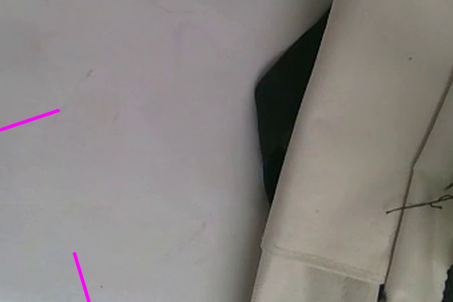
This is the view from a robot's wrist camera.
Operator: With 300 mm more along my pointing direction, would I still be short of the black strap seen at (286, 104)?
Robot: No.
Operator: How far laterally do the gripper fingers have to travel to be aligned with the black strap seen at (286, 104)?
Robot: The side-to-side move that centers the gripper on the black strap seen at (286, 104) is 51 mm to the right.
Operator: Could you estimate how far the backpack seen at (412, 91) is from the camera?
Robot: In this image, the depth of the backpack seen at (412, 91) is roughly 219 mm.
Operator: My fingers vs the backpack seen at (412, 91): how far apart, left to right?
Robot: The horizontal offset in the image from the tool tip to the backpack seen at (412, 91) is 97 mm to the right.
